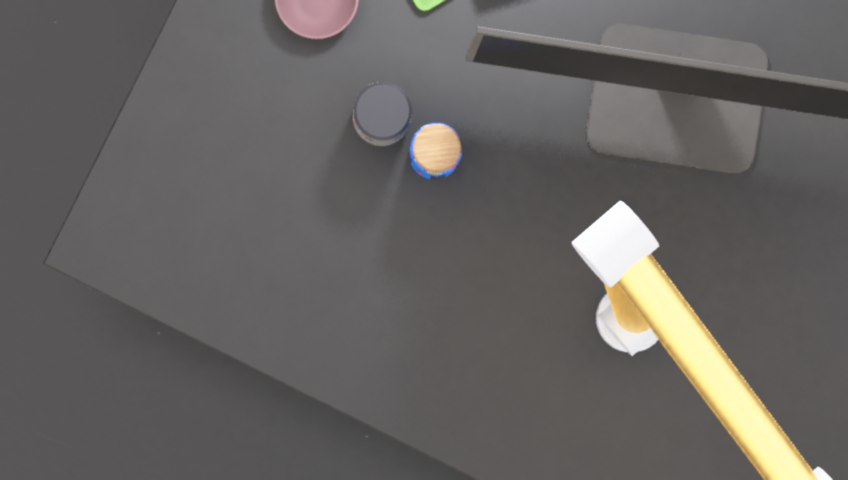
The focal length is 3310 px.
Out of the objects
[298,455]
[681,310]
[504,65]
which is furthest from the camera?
[298,455]

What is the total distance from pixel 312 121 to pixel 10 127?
801 millimetres

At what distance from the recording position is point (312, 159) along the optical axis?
13.987ft

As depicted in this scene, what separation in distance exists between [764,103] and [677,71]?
0.842ft

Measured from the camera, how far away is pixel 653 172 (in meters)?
4.273

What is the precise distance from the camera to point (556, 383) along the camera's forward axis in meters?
4.259

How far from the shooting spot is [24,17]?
492.1cm

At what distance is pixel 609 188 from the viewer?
14.013ft

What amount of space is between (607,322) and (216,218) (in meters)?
0.527

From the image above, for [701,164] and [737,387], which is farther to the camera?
[701,164]

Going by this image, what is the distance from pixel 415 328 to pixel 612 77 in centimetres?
43.3

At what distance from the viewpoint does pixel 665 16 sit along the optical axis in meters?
4.282

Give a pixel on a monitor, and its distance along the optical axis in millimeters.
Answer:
[668,91], 4156 millimeters

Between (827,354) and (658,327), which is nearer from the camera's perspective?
(658,327)

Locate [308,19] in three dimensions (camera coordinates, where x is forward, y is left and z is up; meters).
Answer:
(4.266, 0.149, 0.284)

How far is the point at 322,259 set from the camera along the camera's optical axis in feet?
13.971

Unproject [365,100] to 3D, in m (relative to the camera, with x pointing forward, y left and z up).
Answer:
(4.158, 0.073, 0.175)

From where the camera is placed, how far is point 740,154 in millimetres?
4267
